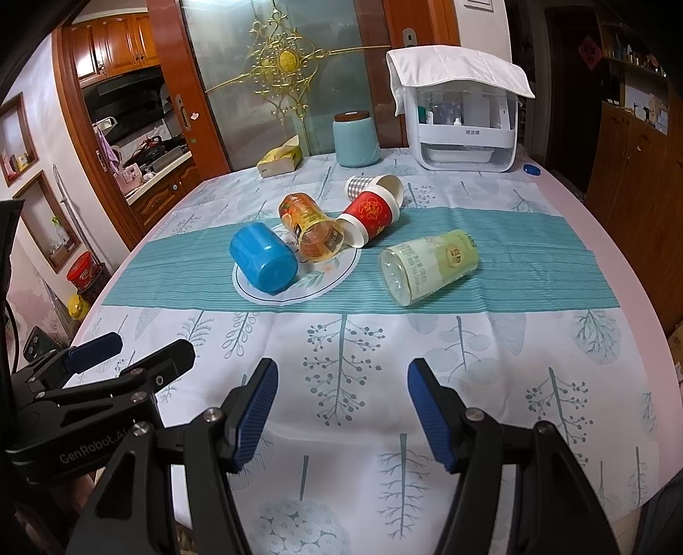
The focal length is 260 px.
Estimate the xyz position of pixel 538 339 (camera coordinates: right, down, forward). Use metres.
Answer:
(0.216, 0.063, 0.221)

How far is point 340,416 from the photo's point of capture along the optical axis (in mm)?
211

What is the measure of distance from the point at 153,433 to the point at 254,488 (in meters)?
0.172

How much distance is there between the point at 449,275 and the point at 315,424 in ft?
0.659

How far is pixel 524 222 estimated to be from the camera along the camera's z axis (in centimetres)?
36.6

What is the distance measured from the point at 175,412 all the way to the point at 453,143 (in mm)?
660

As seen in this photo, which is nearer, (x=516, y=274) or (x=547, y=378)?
(x=547, y=378)

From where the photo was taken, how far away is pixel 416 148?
0.524 m

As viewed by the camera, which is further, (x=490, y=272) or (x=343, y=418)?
(x=490, y=272)

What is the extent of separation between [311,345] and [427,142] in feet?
1.548

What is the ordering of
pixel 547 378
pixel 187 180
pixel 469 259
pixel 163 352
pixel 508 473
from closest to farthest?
pixel 163 352, pixel 508 473, pixel 547 378, pixel 469 259, pixel 187 180

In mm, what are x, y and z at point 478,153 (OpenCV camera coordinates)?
(314, -291, 498)

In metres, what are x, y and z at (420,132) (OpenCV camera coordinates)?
(0.166, -0.311, 0.479)

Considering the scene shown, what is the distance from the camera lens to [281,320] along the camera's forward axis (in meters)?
0.305

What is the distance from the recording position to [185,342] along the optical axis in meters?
0.129

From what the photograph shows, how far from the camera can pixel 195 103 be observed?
2.109ft

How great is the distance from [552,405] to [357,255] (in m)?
0.309

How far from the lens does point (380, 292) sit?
31.1 centimetres

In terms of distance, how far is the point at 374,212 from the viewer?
35.0 cm

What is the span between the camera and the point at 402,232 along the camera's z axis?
38.8 centimetres

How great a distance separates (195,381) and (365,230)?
28.9 cm

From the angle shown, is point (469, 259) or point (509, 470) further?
point (469, 259)

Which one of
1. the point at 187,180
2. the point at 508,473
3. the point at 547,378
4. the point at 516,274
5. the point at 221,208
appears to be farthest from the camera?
the point at 187,180
